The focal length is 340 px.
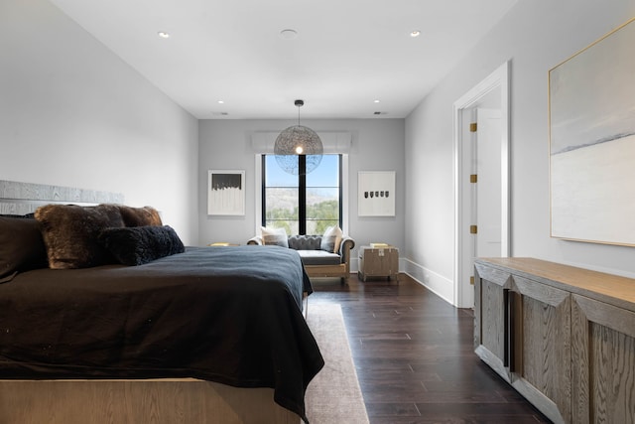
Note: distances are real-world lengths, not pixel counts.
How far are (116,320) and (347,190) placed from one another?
487 centimetres

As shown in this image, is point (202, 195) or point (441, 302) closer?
point (441, 302)

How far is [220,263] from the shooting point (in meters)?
2.12

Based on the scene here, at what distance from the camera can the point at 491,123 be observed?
384 cm

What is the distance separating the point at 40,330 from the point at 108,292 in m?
0.35

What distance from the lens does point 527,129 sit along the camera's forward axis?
2.56m

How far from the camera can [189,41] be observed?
3.29 meters

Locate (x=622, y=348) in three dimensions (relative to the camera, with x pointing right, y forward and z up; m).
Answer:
(1.17, 1.30, -0.52)

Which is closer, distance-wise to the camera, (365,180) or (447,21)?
(447,21)

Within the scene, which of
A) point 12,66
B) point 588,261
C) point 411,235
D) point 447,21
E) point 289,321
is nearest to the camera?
point 289,321

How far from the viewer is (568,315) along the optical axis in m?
1.58

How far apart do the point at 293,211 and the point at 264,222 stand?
58cm

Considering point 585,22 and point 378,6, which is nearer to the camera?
point 585,22

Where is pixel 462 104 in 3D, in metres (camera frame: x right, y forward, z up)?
(1.59, 3.72, 1.18)

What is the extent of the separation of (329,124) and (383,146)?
1.05 metres

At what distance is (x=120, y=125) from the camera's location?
12.0 feet

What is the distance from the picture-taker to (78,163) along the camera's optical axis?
9.98ft

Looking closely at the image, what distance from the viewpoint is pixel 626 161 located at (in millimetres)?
1696

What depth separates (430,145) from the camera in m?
4.85

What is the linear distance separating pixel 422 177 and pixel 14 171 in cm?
469

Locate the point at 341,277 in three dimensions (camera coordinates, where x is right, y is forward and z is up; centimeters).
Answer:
(38, 527, -102)

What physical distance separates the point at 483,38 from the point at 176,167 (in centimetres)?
430

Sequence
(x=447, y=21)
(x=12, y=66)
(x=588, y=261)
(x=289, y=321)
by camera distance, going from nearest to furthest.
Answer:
1. (x=289, y=321)
2. (x=588, y=261)
3. (x=12, y=66)
4. (x=447, y=21)
